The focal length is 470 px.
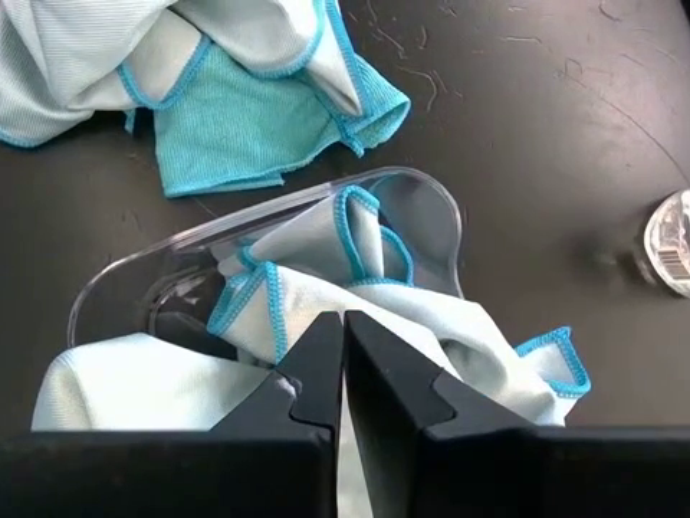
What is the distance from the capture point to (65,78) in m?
0.21

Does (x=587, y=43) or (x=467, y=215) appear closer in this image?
(x=467, y=215)

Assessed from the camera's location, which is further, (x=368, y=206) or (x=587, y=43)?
(x=587, y=43)

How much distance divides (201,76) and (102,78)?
52 mm

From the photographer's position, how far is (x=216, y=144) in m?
0.27

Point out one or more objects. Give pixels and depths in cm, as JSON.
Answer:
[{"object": "pale towel", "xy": [426, 324], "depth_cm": 20.6}]

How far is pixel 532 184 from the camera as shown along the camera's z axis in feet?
1.14

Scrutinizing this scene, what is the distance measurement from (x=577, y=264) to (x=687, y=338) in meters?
0.11

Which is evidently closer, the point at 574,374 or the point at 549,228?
the point at 574,374

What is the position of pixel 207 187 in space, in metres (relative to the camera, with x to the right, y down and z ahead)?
(-0.082, -0.042, 0.273)

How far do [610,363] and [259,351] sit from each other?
0.27 meters

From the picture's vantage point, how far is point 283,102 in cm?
28.0

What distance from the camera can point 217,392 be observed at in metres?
0.20

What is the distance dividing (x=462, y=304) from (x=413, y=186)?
0.06 metres

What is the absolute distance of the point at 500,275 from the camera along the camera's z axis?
0.34 metres

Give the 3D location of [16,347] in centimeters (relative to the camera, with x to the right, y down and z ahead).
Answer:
(-18.6, 5.0, 25.0)

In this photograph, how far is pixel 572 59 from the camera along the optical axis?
1.192 feet

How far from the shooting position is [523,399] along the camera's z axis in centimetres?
20.6
